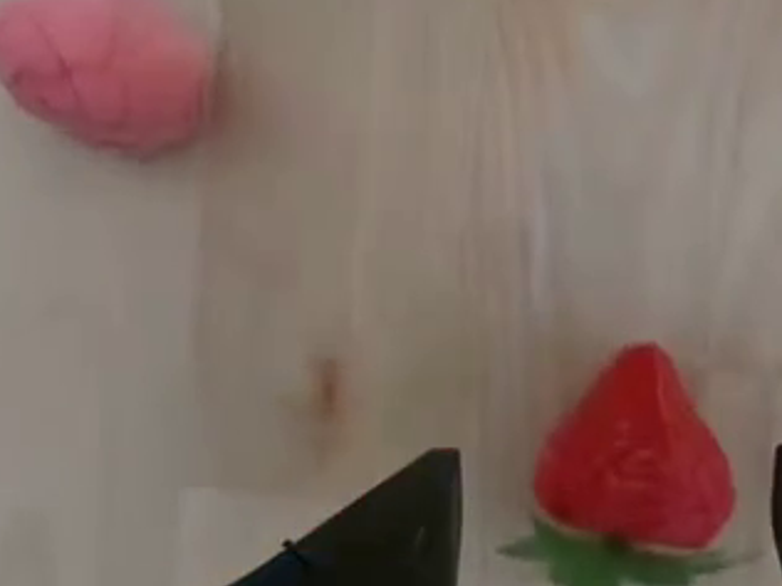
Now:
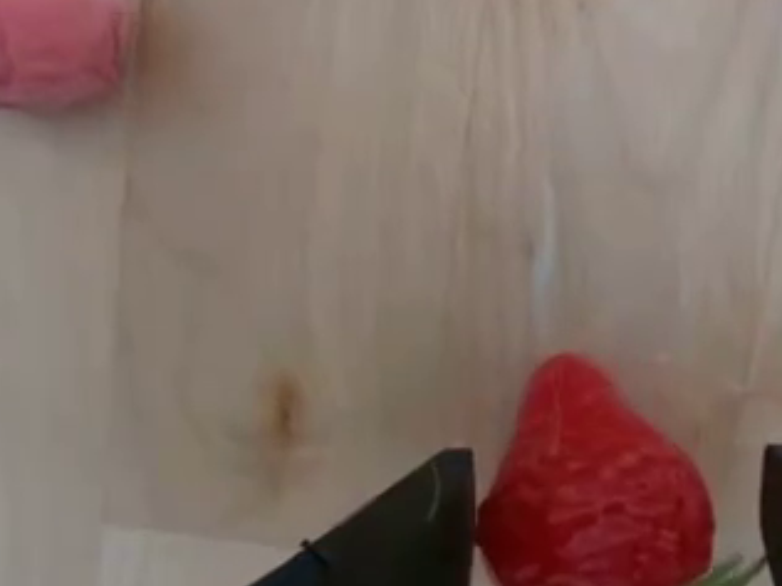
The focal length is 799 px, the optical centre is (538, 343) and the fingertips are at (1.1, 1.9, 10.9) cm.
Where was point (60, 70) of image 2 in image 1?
[163, 118]
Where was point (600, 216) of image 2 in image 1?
[581, 225]
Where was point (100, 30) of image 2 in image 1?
[192, 88]
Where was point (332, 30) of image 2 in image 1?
[367, 84]
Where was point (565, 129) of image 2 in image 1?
[552, 157]
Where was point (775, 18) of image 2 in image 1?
[716, 66]
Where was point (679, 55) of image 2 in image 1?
[639, 96]
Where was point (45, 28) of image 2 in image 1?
[155, 87]
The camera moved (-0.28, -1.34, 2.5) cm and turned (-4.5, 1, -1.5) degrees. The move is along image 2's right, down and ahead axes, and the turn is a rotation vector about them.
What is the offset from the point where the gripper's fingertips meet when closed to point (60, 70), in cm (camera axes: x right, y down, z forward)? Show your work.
Match in image 1: (163, 118)
Lens distortion: small
Corrected for the turn = (163, 118) rotated by (4.5, -1, 1.5) degrees = (143, 36)
Parallax in x = 143 - 60 = 83 px
Pixels from centre = 143 - 538 = -395 px
Depth = (focal length * move right - pixels from centre * move ahead) / parallax = (799 * (-0.28) - (-395) * 2.5) / 83 = (-223.72 - (-987.5)) / 83 = 763.78 / 83 = 9.2 cm
Right of the camera = (x - centre x) * depth / focal length = (60 - 538) * 9.2 / 799 = -5.5 cm
Down from the camera = (y - centre y) * depth / focal length = (70 - 343) * 9.2 / 799 = -3.1 cm
From the fingertips = (right, down, depth) - fingertips = (-5.5, -3.1, 9.2) - (1.1, 1.9, 10.9) = (-6.6, -5.0, -1.7) cm
If I closed now, would that point be between the fingertips? no
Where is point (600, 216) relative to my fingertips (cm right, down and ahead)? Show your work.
Match in image 1: (581, 225)
Lens distortion: small
Corrected for the turn = (581, 225) rotated by (4.5, -1, 1.5) degrees = (571, 161)
Parallax in y = 161 - 216 = -55 px
Pixels from centre = 161 - 343 = -182 px
Depth = (focal length * move down - pixels from centre * move ahead) / parallax = (799 * (-1.34) - (-182) * 2.5) / (-55) = (-1070.66 - (-455)) / (-55) = -615.66 / (-55) = 11.2 cm
Right of the camera = (x - centre x) * depth / focal length = (600 - 538) * 11.2 / 799 = 0.9 cm
Down from the camera = (y - centre y) * depth / focal length = (216 - 343) * 11.2 / 799 = -1.8 cm
From the fingertips = (right, down, depth) - fingertips = (0.9, -1.8, 11.2) - (1.1, 1.9, 10.9) = (-0.2, -3.7, 0.3) cm
If I closed now, would that point be between the fingertips? no
